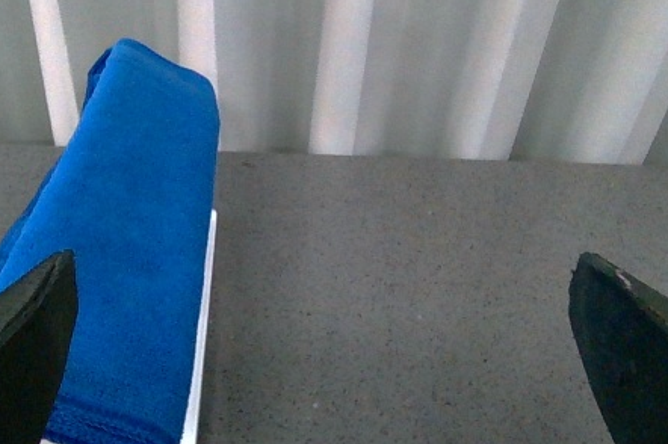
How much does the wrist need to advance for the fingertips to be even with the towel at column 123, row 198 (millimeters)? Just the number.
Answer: 214
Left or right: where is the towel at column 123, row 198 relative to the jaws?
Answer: left
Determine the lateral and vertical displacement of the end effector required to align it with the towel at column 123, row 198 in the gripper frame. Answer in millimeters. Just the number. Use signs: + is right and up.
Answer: [-89, -131]
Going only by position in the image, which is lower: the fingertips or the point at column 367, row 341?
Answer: the point at column 367, row 341
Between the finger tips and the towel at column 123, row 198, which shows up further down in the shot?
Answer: the finger tips
